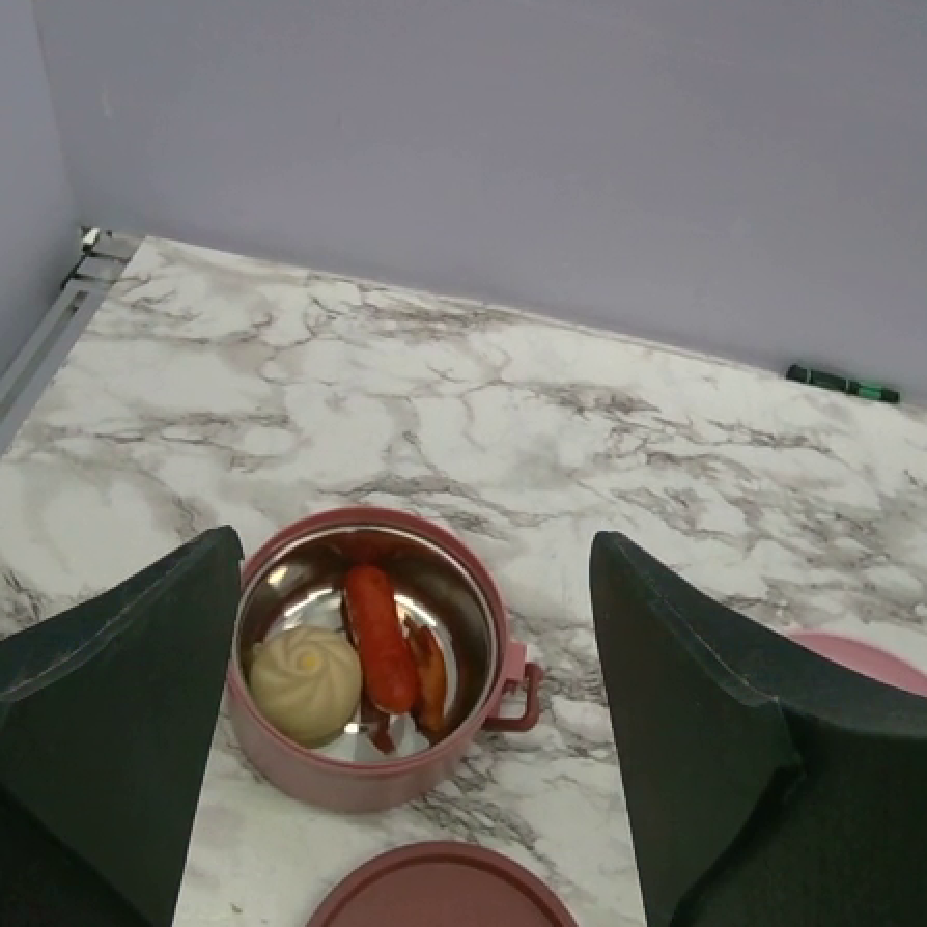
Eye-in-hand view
Q1. depth from camera for the red sausage near 372,612
(in meters) Format: JSON
A1. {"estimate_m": 0.451}

Q2. From the wrist camera view, how far is the maroon disc lid near 432,888 from the fingertips? (in meters) Format: JSON
A2. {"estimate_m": 0.311}

Q3. Horizontal alignment with the red sausage near 372,612 requires moving which way, left or right? Format: JSON
A3. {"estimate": "left"}

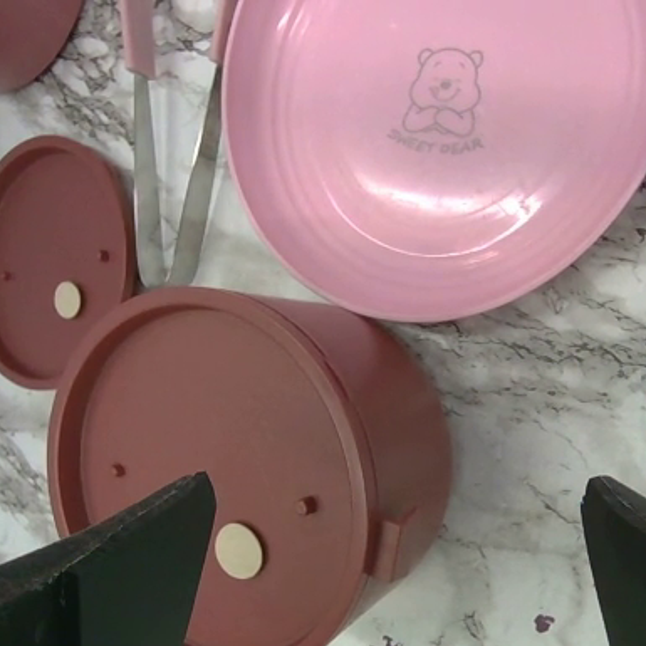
Q4. depth from camera for the maroon lid near 49,247
(in meters) Format: JSON
A4. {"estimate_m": 0.386}

Q5. From the wrist camera view, how far is the dusty-red round tier near 312,423 from the fingertips? (in meters) Format: JSON
A5. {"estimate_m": 0.078}

Q6. Horizontal alignment with the maroon lid near 49,247 requires moving which way, left or right? Format: JSON
A6. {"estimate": "left"}

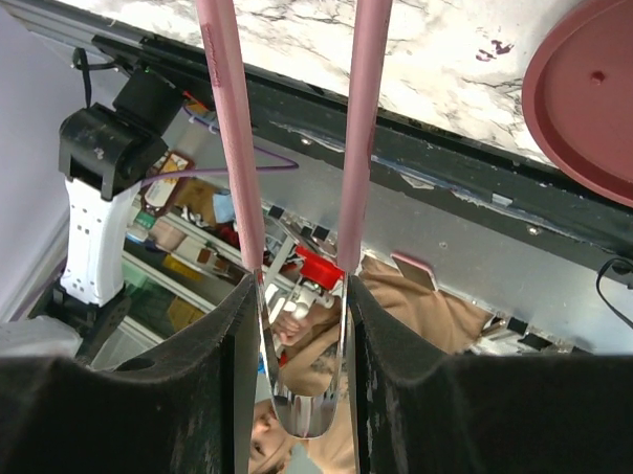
Q7. depth from camera for the maroon disc lid near 589,82
(in meters) Format: JSON
A7. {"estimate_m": 0.184}

Q8. Horizontal alignment with the maroon disc lid near 589,82 requires moving which way, left or right? Format: JSON
A8. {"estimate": "right"}

